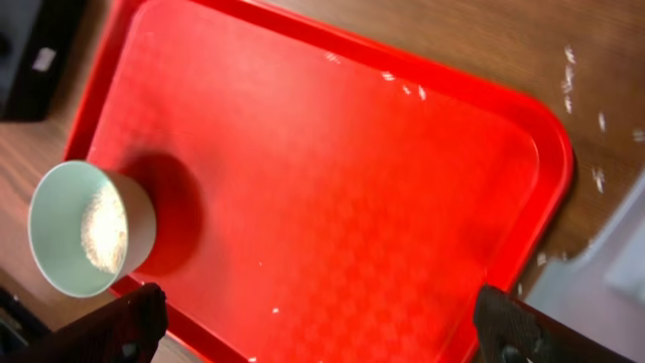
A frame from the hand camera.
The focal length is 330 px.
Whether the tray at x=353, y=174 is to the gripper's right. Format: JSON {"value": true}
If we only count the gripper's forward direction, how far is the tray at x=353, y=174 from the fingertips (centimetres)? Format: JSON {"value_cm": 16.6}
